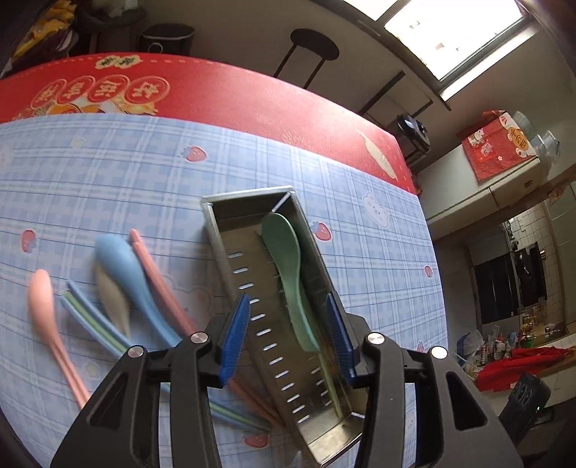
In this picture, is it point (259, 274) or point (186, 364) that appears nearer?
point (186, 364)

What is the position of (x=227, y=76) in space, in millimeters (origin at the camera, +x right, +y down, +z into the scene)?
(-106, -292, 310)

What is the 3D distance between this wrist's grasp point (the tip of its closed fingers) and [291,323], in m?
0.098

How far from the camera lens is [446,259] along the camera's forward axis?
195.0cm

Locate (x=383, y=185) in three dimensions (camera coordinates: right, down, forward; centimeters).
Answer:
(19.2, -10.7, 39.7)

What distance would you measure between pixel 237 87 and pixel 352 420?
20.34 inches

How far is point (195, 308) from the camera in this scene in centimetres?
17.7

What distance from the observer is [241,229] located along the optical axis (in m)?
0.225

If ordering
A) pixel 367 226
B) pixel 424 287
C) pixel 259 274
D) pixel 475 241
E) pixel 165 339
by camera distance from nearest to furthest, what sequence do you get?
pixel 165 339, pixel 259 274, pixel 367 226, pixel 424 287, pixel 475 241

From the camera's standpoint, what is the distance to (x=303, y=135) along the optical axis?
33.4cm

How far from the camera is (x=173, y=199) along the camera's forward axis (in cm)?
20.1

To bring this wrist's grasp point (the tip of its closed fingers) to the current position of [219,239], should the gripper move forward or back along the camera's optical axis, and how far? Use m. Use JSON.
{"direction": "forward", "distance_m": 0.040}

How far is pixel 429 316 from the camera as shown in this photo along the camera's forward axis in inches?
13.16

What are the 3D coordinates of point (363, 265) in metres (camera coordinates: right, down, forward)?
(0.105, 0.036, 0.290)

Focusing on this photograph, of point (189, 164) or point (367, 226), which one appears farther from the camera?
point (367, 226)

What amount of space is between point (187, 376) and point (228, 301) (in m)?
0.142

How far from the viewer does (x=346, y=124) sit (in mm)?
423

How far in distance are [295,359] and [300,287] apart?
0.247ft

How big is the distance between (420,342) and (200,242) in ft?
1.215

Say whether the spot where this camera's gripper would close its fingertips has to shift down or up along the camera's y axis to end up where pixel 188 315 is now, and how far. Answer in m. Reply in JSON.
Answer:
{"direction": "down", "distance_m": 0.031}

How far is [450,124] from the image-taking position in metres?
1.181

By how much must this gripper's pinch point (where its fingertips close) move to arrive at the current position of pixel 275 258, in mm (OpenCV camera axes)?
(-11, -16, 95)

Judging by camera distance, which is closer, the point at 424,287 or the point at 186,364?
the point at 186,364

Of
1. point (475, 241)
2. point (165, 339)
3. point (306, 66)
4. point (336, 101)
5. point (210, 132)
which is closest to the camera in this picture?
point (165, 339)

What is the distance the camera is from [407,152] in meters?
1.022

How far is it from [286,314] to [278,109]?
0.320 m

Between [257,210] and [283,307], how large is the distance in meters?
0.104
